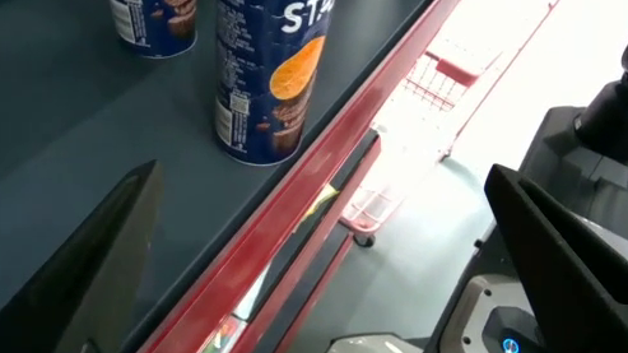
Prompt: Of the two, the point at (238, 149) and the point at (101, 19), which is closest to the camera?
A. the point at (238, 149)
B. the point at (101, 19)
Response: A.

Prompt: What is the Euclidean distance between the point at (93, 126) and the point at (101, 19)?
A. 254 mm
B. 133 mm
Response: B.

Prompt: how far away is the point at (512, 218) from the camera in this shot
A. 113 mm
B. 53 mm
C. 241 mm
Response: A.

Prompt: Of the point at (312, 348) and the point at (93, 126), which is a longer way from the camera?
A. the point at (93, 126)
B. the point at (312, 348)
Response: B.

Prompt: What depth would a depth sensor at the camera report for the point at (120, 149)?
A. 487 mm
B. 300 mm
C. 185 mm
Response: B.

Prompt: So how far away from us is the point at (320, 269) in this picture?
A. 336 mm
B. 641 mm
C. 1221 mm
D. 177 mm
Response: C.

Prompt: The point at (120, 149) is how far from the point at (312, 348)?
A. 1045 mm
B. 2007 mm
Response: A.

